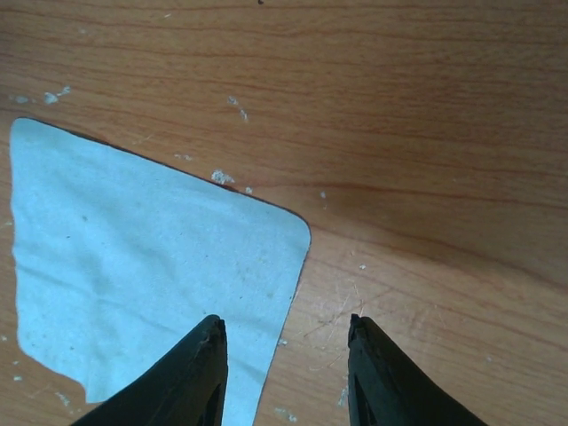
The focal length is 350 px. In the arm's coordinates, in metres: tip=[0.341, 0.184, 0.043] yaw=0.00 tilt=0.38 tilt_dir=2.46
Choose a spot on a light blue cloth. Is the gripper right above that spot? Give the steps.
Light blue cloth: pixel (133, 248)
Going straight down, the gripper lands at: (316, 278)
Offset right in the picture ≈ -0.079 m
Offset up in the picture ≈ 0.004 m
Picture right, in the arm's axes = (cos(yaw), sin(yaw)) = (cos(0.00), sin(0.00)) = (1.000, 0.000)
Picture up, in the arm's axes = (-sin(yaw), cos(yaw)) = (0.000, 1.000)
Move = offset right × picture right + offset up × picture up = -0.079 × (1.000, 0.000) + 0.004 × (0.000, 1.000) = (-0.079, 0.004) m
Target = tip + move = (0.341, 0.184) + (-0.079, 0.004) = (0.262, 0.188) m
Distance to move = √((-0.079)² + 0.004²) = 0.079 m
Lined up (within 0.02 m)? 0.079 ≥ 0.02, so no
